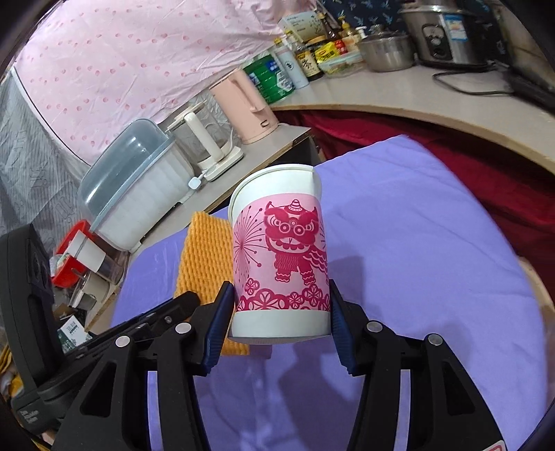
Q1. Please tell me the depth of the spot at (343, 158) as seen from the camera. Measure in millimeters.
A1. It's about 308 millimeters away.

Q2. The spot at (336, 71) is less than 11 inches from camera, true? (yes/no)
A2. no

